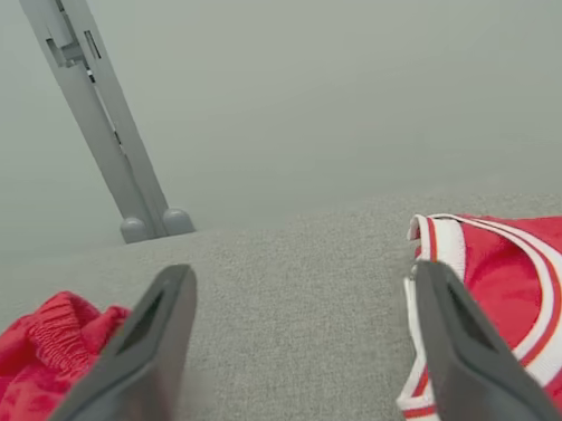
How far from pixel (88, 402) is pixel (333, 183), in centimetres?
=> 72.9 cm
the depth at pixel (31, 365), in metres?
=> 0.257 m
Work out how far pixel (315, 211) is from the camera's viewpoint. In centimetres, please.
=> 45.2 cm
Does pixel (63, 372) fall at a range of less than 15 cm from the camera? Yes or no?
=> No
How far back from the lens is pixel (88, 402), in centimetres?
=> 7.5 cm
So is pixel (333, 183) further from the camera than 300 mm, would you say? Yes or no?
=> Yes
